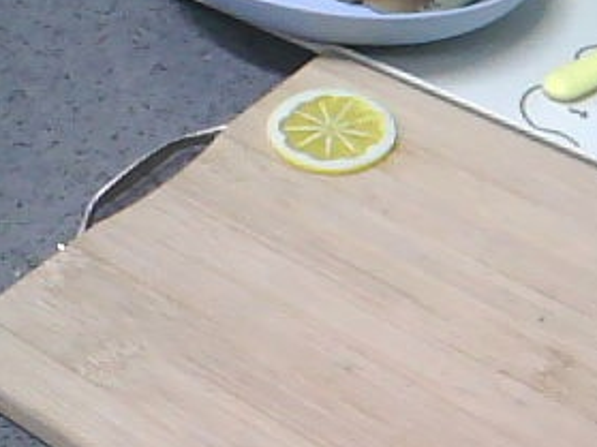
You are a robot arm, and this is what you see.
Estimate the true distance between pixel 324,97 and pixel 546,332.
16.4cm.
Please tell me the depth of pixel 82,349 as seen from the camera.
38.6cm.
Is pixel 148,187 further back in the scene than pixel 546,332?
Yes.
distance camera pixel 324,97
49.2cm.
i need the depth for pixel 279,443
35.5cm.
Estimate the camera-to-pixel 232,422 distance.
36.2cm.
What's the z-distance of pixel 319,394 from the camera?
37.0cm.
